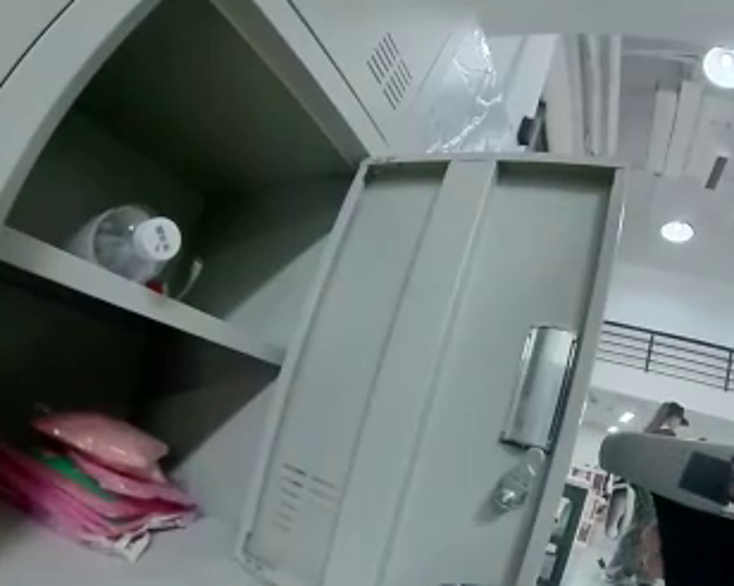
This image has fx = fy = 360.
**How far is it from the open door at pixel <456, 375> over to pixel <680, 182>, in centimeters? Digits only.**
552.4

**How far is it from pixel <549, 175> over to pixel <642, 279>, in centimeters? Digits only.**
662.3

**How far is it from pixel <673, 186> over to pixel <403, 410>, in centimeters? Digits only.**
561.3

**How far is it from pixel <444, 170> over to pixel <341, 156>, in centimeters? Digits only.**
11.3

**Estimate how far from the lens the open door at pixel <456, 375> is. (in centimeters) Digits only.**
25.4

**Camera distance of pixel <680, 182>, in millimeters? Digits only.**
3776

